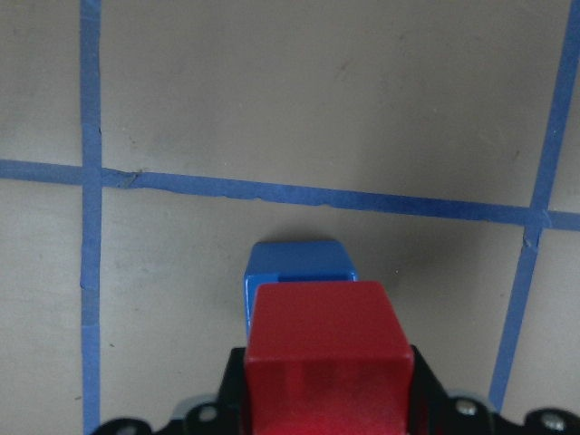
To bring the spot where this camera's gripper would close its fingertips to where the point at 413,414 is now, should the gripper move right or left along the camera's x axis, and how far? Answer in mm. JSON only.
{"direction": "right", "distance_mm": 27}

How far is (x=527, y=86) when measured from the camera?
0.213 m

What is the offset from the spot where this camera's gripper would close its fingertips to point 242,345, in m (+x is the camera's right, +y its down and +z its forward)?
(-0.040, 0.015, 0.079)

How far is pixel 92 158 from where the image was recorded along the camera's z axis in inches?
8.51

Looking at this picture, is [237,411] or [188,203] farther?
[188,203]

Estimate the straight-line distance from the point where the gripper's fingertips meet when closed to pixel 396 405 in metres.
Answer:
0.036

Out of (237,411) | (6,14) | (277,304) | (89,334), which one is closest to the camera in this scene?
(237,411)

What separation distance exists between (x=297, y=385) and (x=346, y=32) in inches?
6.44

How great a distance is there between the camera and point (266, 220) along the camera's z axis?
0.224 meters

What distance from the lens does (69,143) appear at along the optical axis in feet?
0.703

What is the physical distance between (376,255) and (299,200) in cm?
5.2

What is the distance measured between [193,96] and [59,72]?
67 millimetres

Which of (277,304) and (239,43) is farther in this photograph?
(239,43)

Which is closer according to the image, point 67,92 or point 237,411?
point 237,411

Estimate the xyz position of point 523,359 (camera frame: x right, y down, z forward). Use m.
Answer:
(0.135, 0.083, 0.245)

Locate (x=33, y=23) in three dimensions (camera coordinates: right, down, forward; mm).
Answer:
(-125, -94, 202)

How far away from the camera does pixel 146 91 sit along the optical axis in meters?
0.210

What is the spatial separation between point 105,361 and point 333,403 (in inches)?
6.47

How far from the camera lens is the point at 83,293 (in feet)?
0.759

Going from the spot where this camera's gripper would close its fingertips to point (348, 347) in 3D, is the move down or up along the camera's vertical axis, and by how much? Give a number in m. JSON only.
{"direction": "up", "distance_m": 0.018}

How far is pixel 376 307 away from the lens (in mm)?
146

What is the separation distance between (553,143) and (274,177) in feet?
0.481

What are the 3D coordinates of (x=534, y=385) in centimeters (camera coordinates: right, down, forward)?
(14.4, 10.0, 24.9)

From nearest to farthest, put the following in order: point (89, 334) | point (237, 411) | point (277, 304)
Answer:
point (237, 411)
point (277, 304)
point (89, 334)

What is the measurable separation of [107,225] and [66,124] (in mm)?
55

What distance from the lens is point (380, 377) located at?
0.416 feet

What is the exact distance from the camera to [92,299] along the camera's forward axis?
23.2 cm
